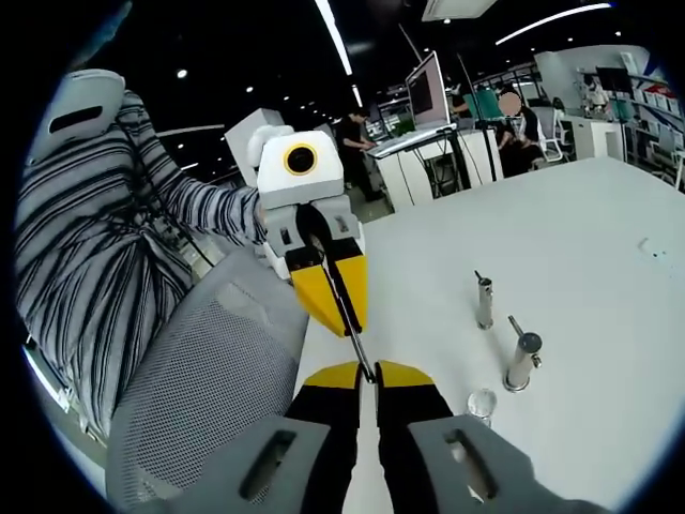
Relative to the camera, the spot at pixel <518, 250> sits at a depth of 287 mm.
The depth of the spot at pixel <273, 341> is 300 mm.
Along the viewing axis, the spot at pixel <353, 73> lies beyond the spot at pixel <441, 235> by 3061 mm.
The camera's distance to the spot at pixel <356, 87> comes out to 3718 mm.
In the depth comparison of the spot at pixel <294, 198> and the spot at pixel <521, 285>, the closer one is the spot at pixel <294, 198>.
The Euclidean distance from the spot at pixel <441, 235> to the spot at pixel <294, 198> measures 312 mm.
